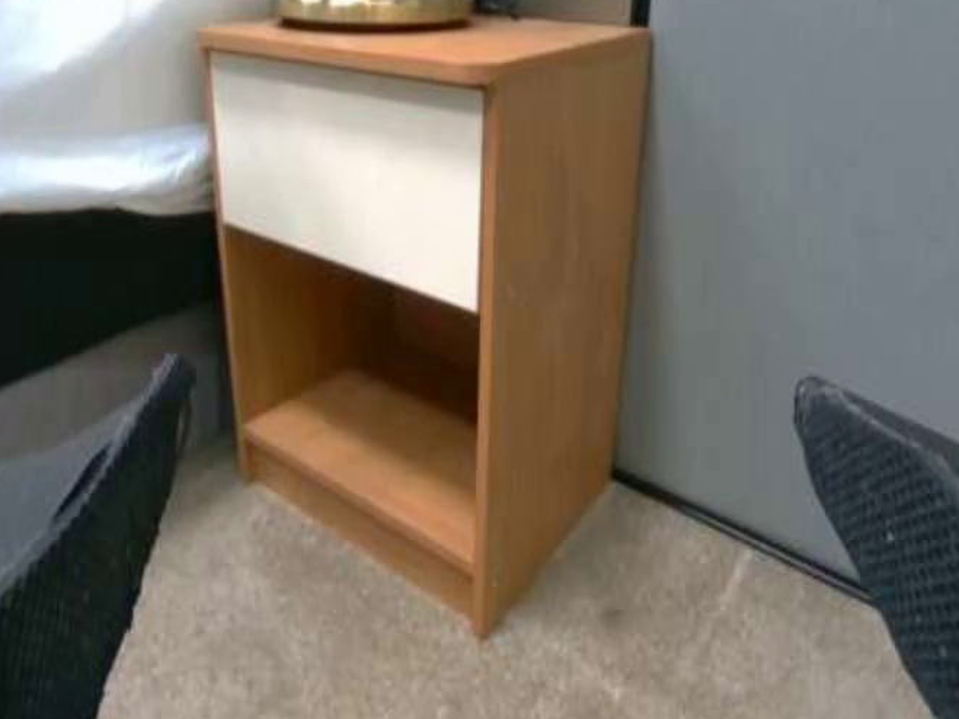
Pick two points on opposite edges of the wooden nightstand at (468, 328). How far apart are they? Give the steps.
Actual size ~ 47.5 cm
Opposite edges: (229, 328), (623, 328)
Size in the image = 623 - 229 = 394 px
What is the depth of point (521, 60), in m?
0.56
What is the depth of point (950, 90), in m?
0.60
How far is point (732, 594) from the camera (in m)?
0.78
